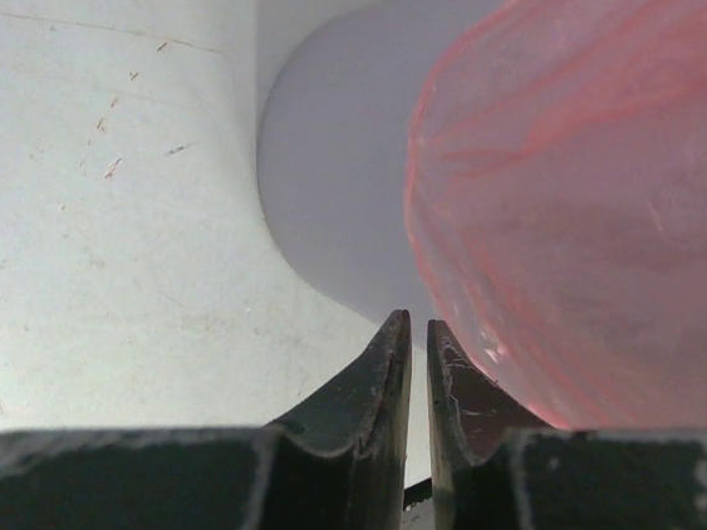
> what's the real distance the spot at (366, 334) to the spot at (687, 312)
0.278 metres.
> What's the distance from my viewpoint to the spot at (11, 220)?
0.244 metres.
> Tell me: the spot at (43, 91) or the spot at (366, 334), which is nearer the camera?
The spot at (43, 91).
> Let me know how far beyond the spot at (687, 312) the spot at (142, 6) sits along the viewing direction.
0.135 metres.
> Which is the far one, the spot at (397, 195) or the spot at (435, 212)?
The spot at (397, 195).
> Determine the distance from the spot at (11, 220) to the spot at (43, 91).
0.056 metres.
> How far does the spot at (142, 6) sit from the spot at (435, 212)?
0.171 metres.
